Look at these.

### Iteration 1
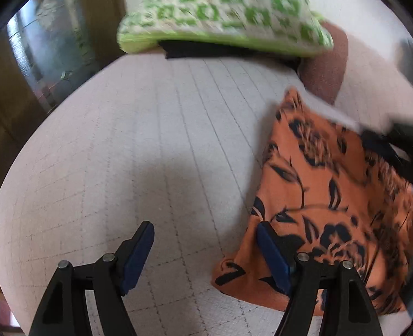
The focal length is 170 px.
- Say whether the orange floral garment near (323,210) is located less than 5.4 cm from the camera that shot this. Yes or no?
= No.

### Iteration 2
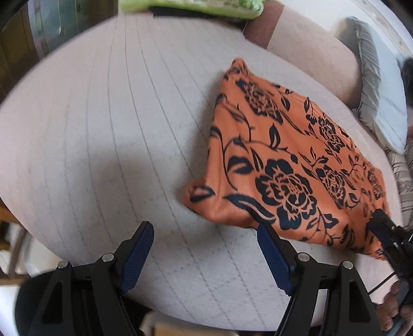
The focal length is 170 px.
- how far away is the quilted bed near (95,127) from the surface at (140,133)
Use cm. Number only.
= 6.1
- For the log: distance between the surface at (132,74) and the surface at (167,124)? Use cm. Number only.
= 13.2
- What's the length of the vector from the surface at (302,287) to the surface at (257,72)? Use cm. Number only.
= 38.5

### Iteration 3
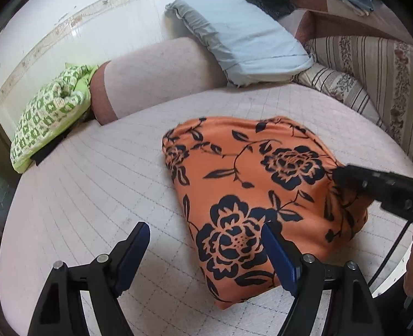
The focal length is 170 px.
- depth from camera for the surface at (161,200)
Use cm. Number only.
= 25.4
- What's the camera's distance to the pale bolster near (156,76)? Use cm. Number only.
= 50.8
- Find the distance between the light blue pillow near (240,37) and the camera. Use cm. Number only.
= 40.4
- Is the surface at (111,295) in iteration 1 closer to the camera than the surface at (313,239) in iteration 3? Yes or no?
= Yes.
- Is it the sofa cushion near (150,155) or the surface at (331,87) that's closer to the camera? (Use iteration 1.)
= sofa cushion near (150,155)
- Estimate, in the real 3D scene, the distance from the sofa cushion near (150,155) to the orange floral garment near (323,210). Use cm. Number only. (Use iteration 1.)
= 18.8
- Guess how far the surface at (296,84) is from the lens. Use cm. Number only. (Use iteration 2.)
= 36.1
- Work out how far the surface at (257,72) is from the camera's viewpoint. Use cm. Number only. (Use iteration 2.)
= 32.2
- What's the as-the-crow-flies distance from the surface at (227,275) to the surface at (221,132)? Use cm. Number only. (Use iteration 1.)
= 15.8
